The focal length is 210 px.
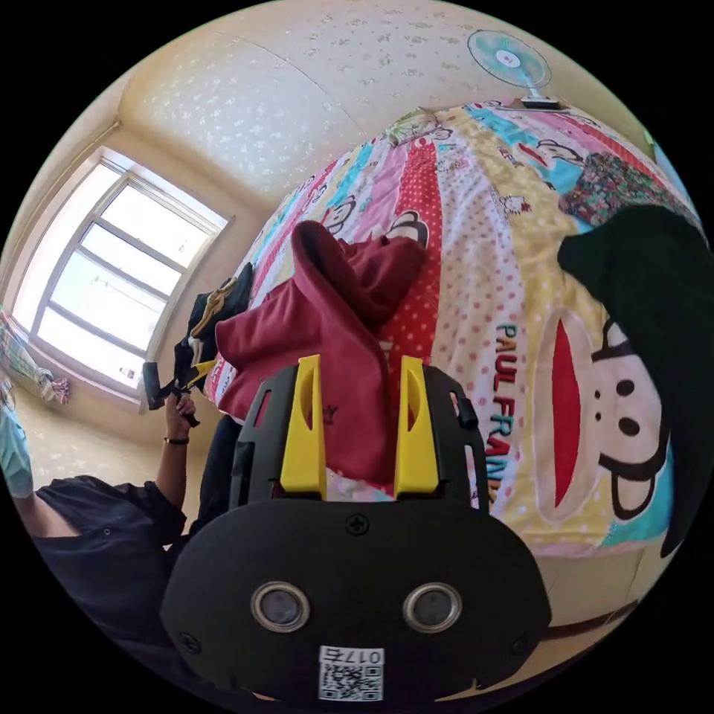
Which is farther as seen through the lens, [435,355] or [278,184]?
[278,184]

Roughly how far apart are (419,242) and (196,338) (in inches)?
40.71

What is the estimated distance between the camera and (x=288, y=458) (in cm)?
6.6

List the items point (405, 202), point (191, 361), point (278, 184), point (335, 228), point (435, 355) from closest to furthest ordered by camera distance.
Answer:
point (435, 355) < point (405, 202) < point (335, 228) < point (191, 361) < point (278, 184)

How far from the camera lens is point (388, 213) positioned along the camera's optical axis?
43.4cm

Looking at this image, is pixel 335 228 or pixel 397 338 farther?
pixel 335 228

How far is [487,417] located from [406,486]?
0.165 metres

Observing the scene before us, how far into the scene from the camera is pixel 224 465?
490 millimetres

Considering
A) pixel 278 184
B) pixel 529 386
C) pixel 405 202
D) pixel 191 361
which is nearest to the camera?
pixel 529 386

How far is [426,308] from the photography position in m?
0.276

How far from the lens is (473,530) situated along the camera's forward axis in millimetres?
40

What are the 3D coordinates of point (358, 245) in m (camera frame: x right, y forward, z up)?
(0.002, 0.397, 0.247)

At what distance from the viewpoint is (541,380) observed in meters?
0.163

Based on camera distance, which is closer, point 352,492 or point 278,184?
point 352,492

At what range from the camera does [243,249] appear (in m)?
1.763

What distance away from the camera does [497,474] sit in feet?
0.503

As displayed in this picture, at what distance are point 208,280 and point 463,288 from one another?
2.171 meters

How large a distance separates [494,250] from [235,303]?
959 mm

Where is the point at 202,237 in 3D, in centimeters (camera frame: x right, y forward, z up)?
(-168.2, 163.5, 136.1)

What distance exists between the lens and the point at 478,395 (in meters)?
0.193

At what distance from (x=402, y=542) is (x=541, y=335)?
24.4 centimetres

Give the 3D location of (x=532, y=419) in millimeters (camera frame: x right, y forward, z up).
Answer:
(169, 155, -54)

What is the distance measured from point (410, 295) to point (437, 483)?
0.284m
